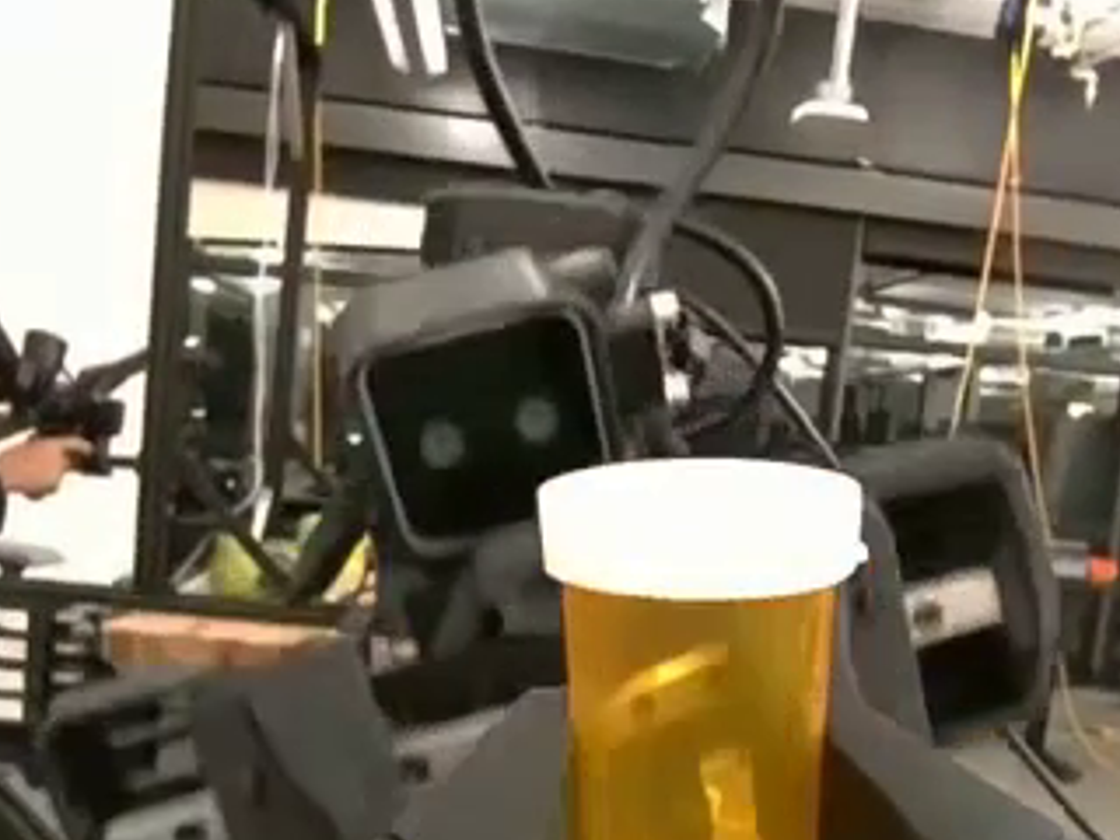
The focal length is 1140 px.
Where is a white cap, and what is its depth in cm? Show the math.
Pixel: (691, 530)
Opposite edges: (540, 530), (859, 530)
Size in the image = 859 - 540 = 319 px
Actual size ≈ 2.5 cm
Depth = focal length * actual size / size in the image = 1140 * 2.5 / 319 = 8.9 cm
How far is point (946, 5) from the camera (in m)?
3.952
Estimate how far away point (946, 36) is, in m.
4.158
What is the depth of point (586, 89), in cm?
384.3
